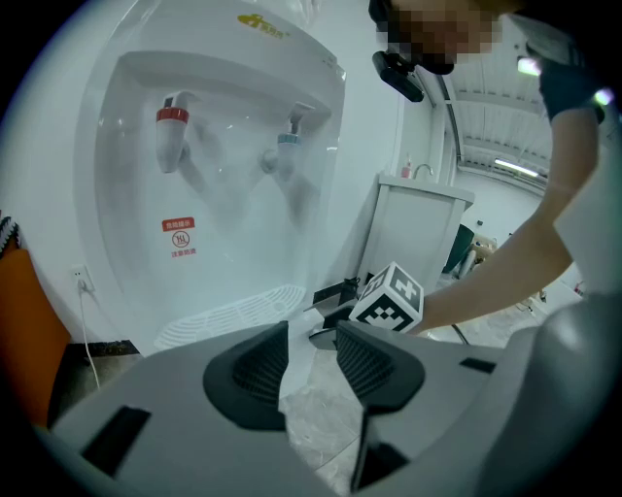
Point to any dispenser, then give the depth in meters.
Answer:
(223, 175), 0.14 m
